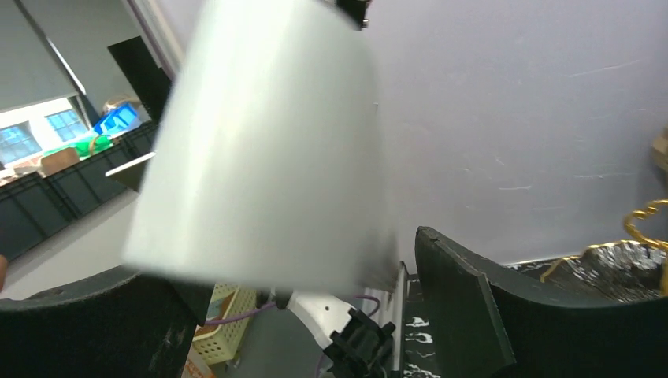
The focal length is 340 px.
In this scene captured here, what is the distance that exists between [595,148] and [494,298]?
687mm

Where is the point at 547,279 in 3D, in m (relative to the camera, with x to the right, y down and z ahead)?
(0.197, 0.080, 0.313)

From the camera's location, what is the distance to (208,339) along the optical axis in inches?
27.62

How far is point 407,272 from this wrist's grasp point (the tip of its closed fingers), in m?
0.70

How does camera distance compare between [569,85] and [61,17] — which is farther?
[61,17]

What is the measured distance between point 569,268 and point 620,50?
43.0 cm

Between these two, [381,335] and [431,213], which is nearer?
[381,335]

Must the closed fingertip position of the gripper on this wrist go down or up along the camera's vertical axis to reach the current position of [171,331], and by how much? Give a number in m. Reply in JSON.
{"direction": "down", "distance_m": 0.024}

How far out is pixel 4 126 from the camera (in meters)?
2.04

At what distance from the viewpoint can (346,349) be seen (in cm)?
47.9

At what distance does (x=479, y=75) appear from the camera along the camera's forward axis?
58.9 centimetres

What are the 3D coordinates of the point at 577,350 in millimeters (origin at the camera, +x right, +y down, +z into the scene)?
(40, 26, 55)

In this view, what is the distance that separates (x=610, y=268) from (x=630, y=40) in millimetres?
430

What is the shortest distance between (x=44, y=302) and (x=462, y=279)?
9.7 centimetres

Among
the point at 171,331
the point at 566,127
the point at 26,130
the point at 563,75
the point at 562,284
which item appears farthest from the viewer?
the point at 26,130

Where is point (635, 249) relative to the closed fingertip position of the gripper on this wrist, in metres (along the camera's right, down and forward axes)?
(0.280, 0.034, 0.156)

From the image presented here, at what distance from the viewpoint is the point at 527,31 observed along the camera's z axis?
0.54 metres

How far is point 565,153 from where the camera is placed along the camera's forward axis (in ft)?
2.03

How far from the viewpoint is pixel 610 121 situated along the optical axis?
578 millimetres

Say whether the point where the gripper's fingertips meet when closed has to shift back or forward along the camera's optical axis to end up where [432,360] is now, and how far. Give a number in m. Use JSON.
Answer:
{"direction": "forward", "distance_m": 0.423}

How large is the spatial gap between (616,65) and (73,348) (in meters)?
0.73

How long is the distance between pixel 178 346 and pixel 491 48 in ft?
2.05

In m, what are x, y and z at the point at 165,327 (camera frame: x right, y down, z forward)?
(-0.048, 0.039, 0.097)

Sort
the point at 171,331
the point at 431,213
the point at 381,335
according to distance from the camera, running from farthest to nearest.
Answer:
the point at 431,213 > the point at 381,335 > the point at 171,331

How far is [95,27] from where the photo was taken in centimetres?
246.6

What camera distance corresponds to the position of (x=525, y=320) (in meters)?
0.07

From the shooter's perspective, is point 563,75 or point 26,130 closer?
point 563,75
